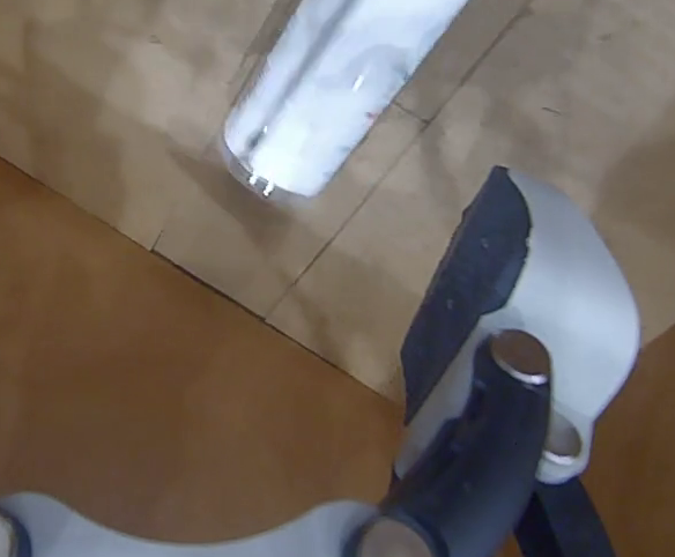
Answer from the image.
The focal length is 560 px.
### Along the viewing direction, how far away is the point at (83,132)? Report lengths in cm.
The camera is 21.1 cm from the point at (83,132).

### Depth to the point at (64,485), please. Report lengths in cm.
About 16.9 cm.

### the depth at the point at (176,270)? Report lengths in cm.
The camera is 24.5 cm from the point at (176,270).

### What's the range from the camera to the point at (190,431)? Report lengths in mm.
Around 207 mm.

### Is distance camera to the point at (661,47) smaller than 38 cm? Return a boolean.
true

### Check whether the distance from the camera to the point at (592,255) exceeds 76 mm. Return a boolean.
true

